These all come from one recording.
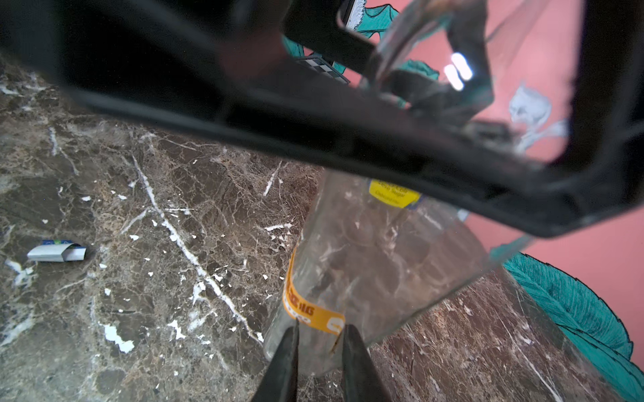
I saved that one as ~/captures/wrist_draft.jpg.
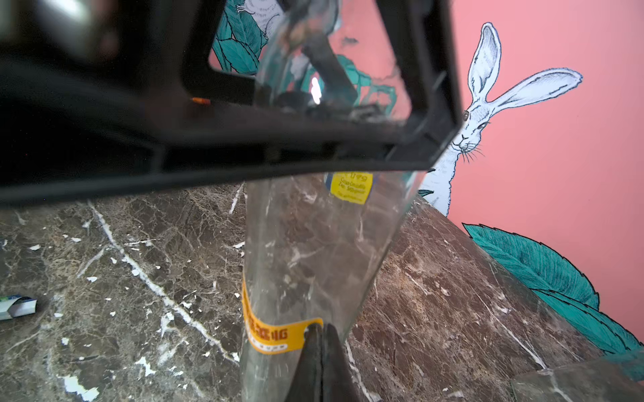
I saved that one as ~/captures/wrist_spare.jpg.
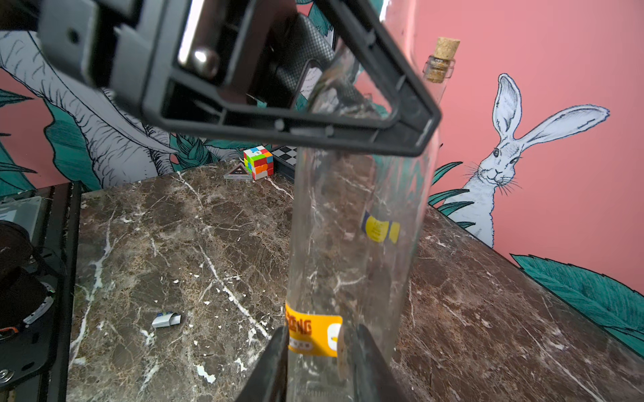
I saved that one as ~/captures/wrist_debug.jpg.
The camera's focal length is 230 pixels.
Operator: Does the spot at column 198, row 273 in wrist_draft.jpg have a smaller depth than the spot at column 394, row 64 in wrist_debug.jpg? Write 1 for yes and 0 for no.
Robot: 0
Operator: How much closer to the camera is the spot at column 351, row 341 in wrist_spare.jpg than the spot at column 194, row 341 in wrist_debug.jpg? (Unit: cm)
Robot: 5 cm
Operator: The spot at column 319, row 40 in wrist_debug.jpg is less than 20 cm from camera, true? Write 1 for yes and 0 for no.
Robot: 1
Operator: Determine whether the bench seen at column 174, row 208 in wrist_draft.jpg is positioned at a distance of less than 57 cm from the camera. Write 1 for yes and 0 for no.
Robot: 1
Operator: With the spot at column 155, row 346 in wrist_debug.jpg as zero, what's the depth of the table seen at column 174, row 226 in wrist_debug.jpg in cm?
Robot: about 15 cm
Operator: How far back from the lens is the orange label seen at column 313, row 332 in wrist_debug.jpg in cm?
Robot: about 10 cm
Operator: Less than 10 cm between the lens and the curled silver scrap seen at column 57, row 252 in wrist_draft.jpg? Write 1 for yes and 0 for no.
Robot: 0
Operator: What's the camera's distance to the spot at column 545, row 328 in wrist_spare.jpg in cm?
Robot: about 37 cm
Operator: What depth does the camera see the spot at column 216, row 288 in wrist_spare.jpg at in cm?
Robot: about 26 cm
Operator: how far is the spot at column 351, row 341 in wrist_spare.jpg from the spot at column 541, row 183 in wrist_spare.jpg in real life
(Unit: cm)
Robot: about 42 cm
